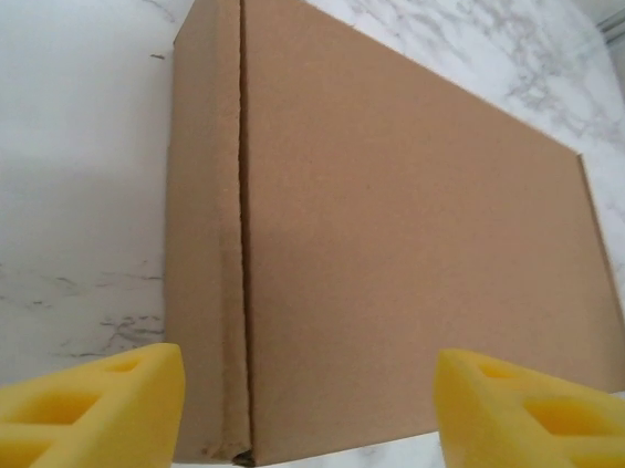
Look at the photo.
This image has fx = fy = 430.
[request] whats the distance gripper tips -> the cardboard near [367, 221]
(Unit: inches) Leave out the unit.
[reply] 2.9
